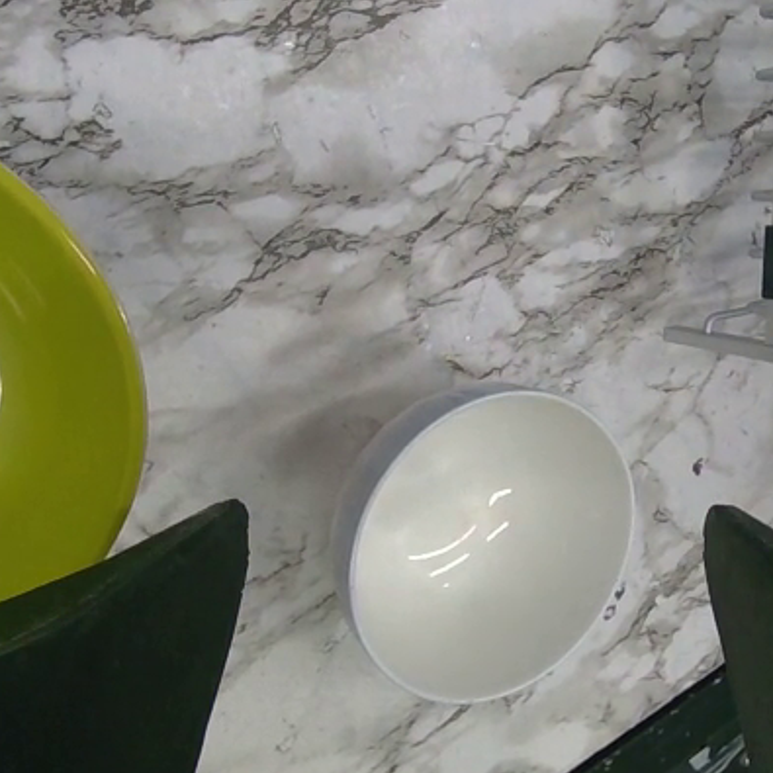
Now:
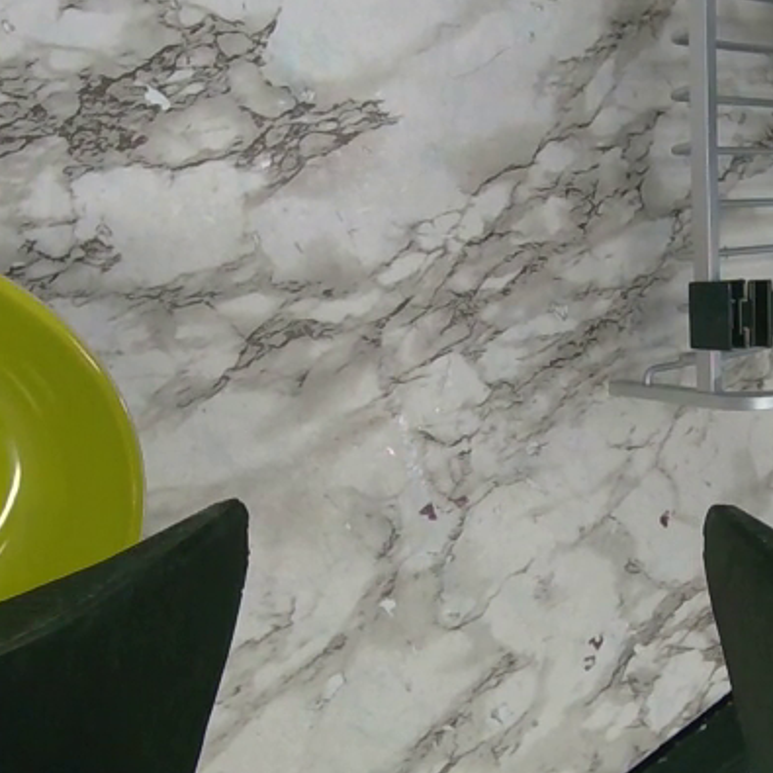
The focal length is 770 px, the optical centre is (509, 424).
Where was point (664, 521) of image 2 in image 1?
[696, 469]
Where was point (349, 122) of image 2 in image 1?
[386, 1]
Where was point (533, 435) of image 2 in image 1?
[567, 371]
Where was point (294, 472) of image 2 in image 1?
[310, 399]
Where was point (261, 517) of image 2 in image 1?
[273, 447]
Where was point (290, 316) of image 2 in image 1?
[312, 223]
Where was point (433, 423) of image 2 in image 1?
[462, 352]
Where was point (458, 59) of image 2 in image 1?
out of view
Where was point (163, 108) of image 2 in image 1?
out of view
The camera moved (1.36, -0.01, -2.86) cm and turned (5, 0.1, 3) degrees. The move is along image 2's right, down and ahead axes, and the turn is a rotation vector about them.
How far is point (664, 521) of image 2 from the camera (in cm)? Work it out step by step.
Match in image 1: (696, 469)
Lens distortion: small
Corrected for the turn = (696, 469) rotated by (-5, -0.1, -3) degrees = (700, 527)
Parallax in x = 700 - 664 = 36 px
Pixels from centre = 700 - 509 = 191 px
Depth = (focal length × move right - pixels from centre × move ahead) / parallax = (770 × 1.36 - 191 × (-2.86)) / 36 = (1047.2 - (-546.26)) / 36 = 1593.46 / 36 = 44.3 cm
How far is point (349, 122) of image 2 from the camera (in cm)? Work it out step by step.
Match in image 1: (386, 1)
Lens distortion: small
Corrected for the turn = (386, 1) rotated by (-5, -0.1, -3) degrees = (370, 91)
Parallax in y = 91 - 122 = -31 px
Pixels from centre = 91 - 424 = -333 px
Depth = (focal length × move down - pixels from centre × move ahead) / parallax = (770 × (-0.01) - (-333) × (-2.86)) / (-31) = (-7.7 - 952.38) / (-31) = -960.08 / (-31) = 31.0 cm
